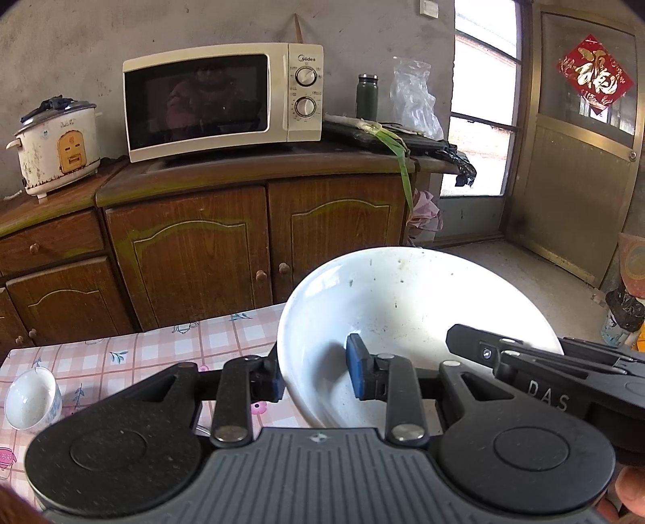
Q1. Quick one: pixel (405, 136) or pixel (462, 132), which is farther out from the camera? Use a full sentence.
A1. Of pixel (462, 132) and pixel (405, 136), the more remote from the camera is pixel (462, 132).

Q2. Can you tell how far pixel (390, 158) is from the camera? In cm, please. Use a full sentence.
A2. The distance between the camera and pixel (390, 158) comes out to 68.4 cm.

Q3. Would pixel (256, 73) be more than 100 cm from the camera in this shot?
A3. No

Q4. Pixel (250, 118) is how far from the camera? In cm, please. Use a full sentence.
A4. From the lens, pixel (250, 118) is about 60.1 cm away.

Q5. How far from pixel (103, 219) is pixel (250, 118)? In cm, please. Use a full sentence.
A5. distance from pixel (250, 118) to pixel (103, 219) is roughly 40.9 cm

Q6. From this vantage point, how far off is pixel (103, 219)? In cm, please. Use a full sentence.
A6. The depth of pixel (103, 219) is 54.9 cm.

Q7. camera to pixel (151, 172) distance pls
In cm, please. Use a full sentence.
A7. Pixel (151, 172) appears at a camera distance of 57.5 cm.

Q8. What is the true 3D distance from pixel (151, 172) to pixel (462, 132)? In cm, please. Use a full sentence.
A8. Between pixel (151, 172) and pixel (462, 132), the distance is 167.4 cm.

